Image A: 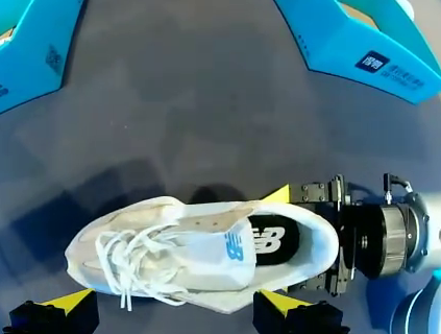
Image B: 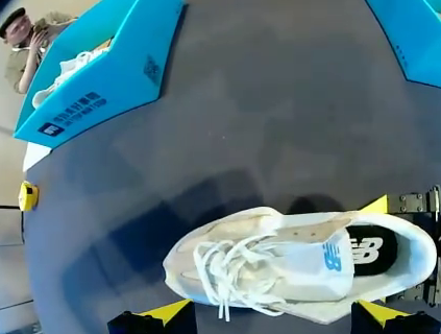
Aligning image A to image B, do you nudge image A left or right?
Right.
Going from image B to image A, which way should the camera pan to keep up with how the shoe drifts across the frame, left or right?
Left.
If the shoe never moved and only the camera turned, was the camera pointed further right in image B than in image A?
No.
